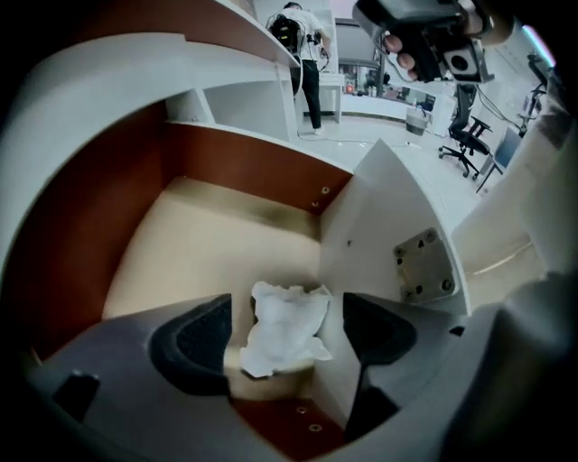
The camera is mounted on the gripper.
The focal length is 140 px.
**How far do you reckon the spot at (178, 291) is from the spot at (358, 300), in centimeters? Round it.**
~18 cm

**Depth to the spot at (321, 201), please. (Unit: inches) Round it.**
~8 in

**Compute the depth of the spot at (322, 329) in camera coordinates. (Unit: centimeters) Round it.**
~13 cm

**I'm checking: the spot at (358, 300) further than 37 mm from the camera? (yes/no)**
yes

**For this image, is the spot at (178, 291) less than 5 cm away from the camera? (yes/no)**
no

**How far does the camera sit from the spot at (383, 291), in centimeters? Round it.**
~9 cm

